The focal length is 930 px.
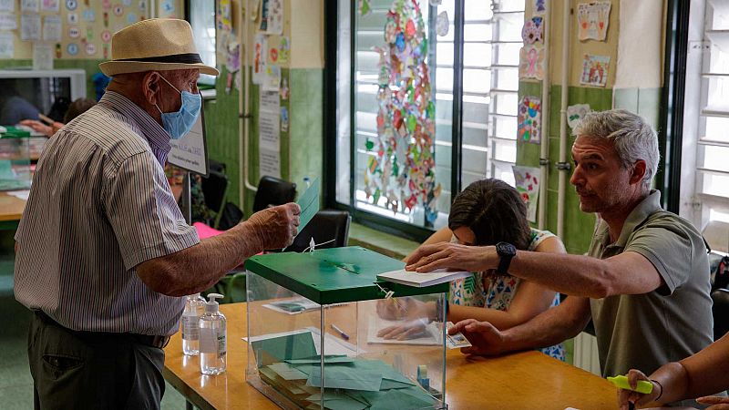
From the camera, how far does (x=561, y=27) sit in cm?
365

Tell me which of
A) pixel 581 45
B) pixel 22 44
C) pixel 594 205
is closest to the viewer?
pixel 594 205

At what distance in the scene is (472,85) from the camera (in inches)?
173

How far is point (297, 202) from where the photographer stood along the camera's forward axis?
7.35 ft

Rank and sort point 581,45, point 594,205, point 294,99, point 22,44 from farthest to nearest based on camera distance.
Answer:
point 22,44
point 294,99
point 581,45
point 594,205

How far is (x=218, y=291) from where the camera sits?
18.4 ft

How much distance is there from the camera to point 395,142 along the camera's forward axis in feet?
16.3

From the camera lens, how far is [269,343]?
2328 millimetres

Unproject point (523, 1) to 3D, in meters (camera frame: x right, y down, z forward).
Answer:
(0.68, -0.87, 3.97)

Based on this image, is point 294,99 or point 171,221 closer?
point 171,221

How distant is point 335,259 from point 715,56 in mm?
1835

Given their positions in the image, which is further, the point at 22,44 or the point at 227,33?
the point at 22,44

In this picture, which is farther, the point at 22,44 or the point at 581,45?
the point at 22,44

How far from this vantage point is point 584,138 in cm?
250

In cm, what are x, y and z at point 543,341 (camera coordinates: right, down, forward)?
(52, 39, 269)

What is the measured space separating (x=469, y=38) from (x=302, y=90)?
4.96 ft

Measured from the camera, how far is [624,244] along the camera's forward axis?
8.13ft

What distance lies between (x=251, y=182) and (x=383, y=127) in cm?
149

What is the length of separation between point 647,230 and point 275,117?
12.1ft

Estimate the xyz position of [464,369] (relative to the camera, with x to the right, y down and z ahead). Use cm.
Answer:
(27, 45, 252)

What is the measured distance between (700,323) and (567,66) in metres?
1.47

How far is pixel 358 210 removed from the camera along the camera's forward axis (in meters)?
5.51

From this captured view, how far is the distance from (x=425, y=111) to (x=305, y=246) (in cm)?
94
